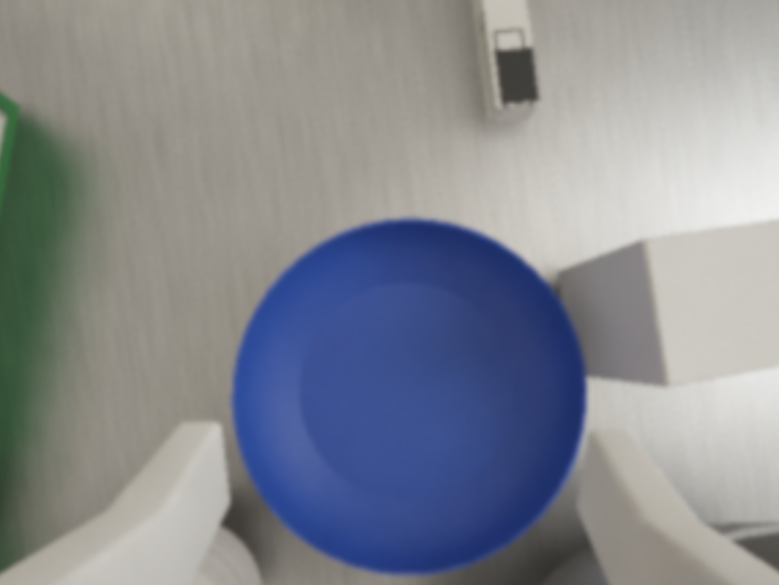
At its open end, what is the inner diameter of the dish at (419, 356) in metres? 0.112 m.
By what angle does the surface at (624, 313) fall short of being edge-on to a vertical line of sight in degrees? 0 deg.
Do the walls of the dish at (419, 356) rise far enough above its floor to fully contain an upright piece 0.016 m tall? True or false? True.
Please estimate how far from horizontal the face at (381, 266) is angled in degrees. 34 deg.
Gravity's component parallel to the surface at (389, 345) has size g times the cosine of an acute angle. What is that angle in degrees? 90 deg.
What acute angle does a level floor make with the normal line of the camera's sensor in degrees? 84 deg.
